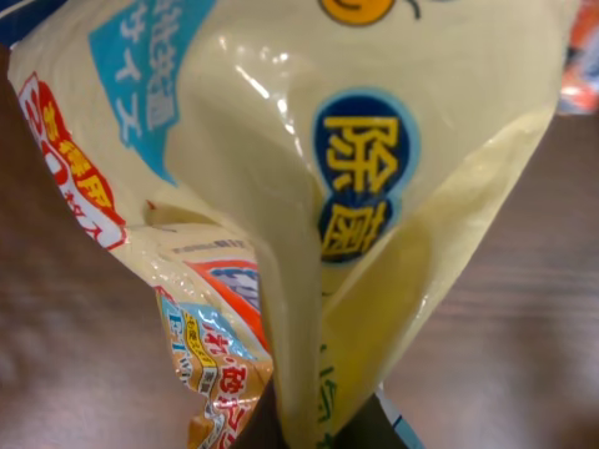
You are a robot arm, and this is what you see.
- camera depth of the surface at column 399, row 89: 7.1 cm
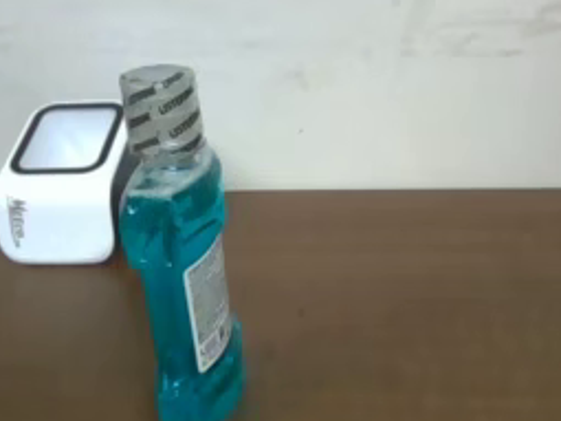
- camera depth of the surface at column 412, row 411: 35.9 cm
